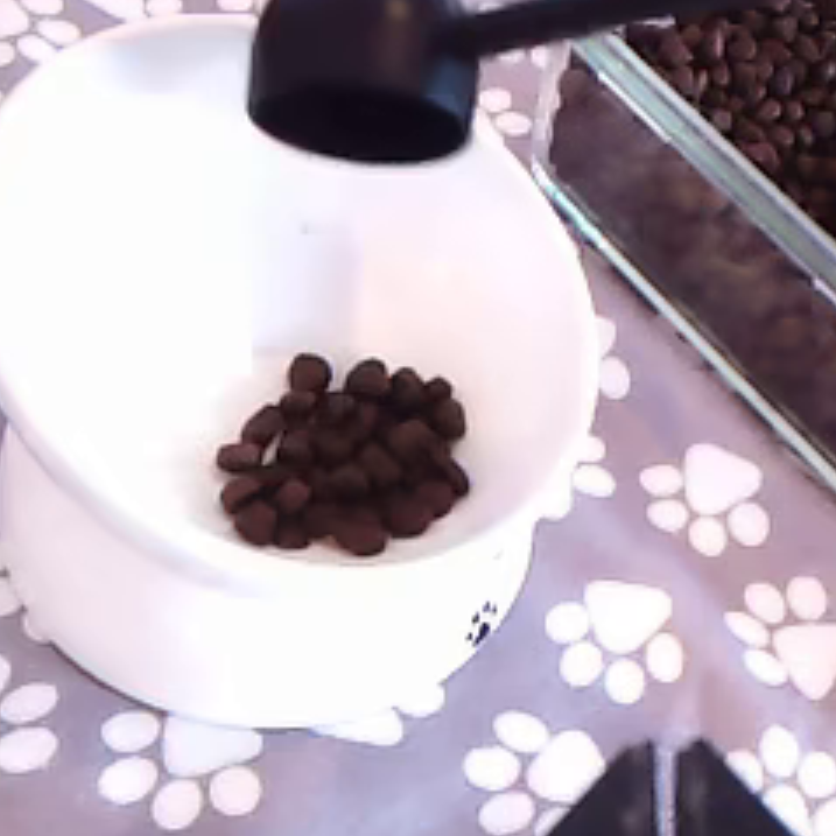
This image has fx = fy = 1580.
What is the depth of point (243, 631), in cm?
30.9
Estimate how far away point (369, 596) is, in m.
0.292
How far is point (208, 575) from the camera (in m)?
0.283
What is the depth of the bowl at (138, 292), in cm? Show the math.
Real size ≈ 15.1 cm
Edges: (232, 15), (344, 723)
Apparent size = √((344 − 232)² + (723 − 15)²) = 717 px
Depth = focal length × real size ÷ apparent size = 1580 × 15.1 ÷ 717 = 33.3 cm
